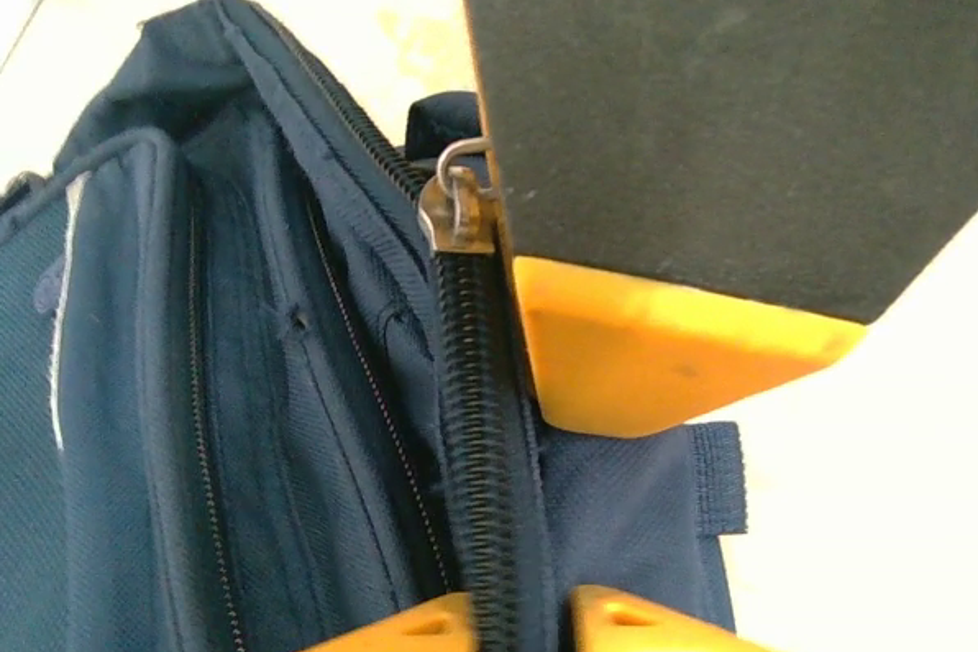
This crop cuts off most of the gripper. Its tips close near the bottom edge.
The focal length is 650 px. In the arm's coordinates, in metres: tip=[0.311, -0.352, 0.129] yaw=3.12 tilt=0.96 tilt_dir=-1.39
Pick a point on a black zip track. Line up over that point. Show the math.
Black zip track: pixel (484, 439)
Where the gripper would land: (532, 626)
Offset right in the image ≈ -0.001 m
Offset up in the image ≈ 0.022 m
Image right, in the arm's axes = (cos(yaw), sin(yaw)) = (cos(3.12), sin(3.12)) = (-1.000, 0.022)
Image up, in the arm's axes = (-sin(yaw), cos(yaw)) = (-0.022, -1.000)
Move = offset right × image right + offset up × image up = -0.001 × (-1.000, 0.022) + 0.022 × (-0.022, -1.000) = (0.001, -0.022) m
Target = tip + move = (0.311, -0.352) + (0.001, -0.022) = (0.312, -0.374) m
Distance to move = √(0.001² + (-0.022)²) = 0.022 m
Lined up before moving (within 0.02 m)? 0.022 ≥ 0.02, so no
